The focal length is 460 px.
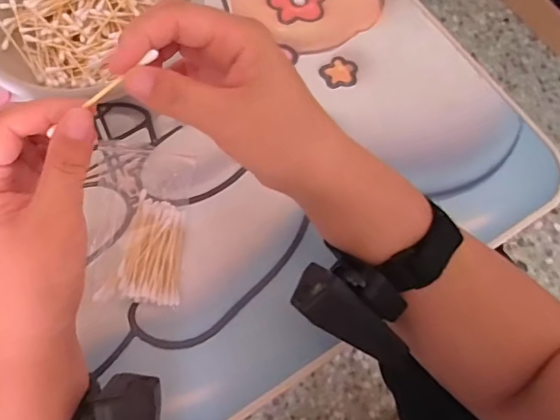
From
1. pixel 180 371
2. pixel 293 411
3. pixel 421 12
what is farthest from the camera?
pixel 293 411

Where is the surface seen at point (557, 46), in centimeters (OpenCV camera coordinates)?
(56.5, -34.1, 96.7)

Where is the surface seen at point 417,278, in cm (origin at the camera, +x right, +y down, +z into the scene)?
(7.8, 3.7, 28.3)

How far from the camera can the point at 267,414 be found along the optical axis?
820 mm

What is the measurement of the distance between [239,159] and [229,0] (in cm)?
26.5

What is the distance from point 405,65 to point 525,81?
27.33 inches

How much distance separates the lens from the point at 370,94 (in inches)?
16.36

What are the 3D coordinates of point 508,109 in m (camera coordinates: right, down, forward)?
(0.200, -0.091, 0.420)

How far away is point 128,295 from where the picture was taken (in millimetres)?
329

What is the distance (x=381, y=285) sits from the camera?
27.7 cm

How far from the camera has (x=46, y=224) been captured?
0.209 metres

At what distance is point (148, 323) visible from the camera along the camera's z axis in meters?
0.343

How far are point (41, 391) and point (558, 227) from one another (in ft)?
3.047

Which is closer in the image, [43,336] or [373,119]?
[43,336]

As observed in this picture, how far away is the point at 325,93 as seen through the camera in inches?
16.36

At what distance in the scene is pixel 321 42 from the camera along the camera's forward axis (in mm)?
422

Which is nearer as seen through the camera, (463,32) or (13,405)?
(13,405)

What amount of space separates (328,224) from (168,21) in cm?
14.4

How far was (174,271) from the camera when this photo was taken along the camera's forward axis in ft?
1.128

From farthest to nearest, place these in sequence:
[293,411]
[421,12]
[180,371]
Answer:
[293,411]
[180,371]
[421,12]

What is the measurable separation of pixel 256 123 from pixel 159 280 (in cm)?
16.7

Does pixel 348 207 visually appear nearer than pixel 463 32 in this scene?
Yes

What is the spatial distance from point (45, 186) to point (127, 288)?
13.9 cm
